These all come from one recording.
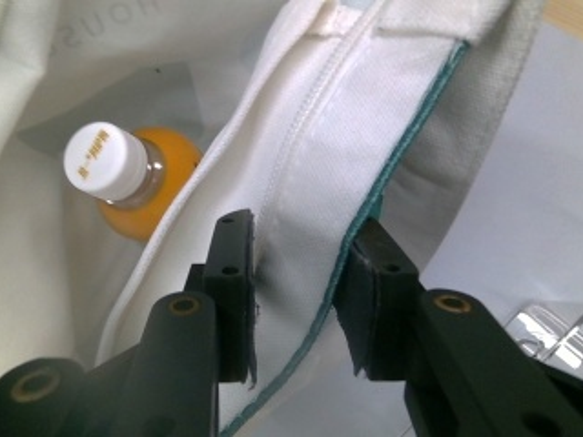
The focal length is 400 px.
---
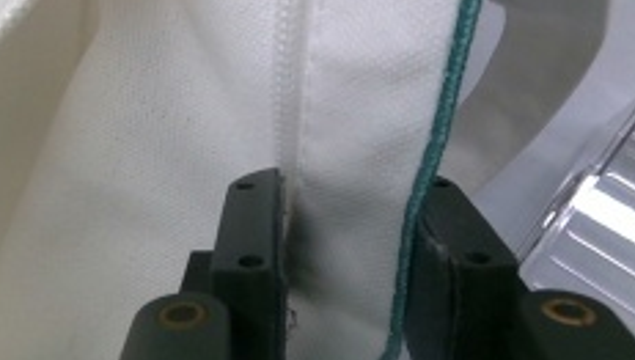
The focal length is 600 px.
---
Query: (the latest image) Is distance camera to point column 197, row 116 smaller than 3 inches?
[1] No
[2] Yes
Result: [1] No
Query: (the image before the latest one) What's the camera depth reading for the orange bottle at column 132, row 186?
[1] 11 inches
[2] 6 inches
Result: [2] 6 inches
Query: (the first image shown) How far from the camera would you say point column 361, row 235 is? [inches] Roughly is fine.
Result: 4 inches.
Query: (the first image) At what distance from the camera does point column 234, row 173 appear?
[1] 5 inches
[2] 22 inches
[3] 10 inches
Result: [1] 5 inches
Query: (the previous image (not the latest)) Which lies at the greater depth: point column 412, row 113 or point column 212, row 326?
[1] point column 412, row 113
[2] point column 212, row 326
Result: [1] point column 412, row 113
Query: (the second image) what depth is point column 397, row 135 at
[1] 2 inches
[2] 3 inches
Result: [2] 3 inches
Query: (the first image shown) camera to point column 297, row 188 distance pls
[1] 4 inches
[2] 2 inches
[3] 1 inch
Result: [1] 4 inches
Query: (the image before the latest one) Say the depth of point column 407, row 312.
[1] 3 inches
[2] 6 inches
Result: [1] 3 inches
